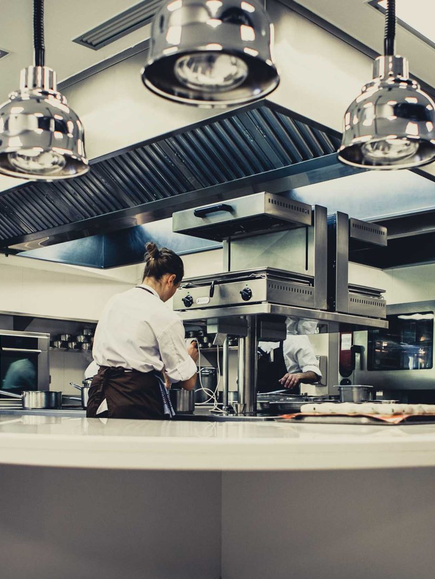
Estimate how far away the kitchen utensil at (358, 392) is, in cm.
329.5
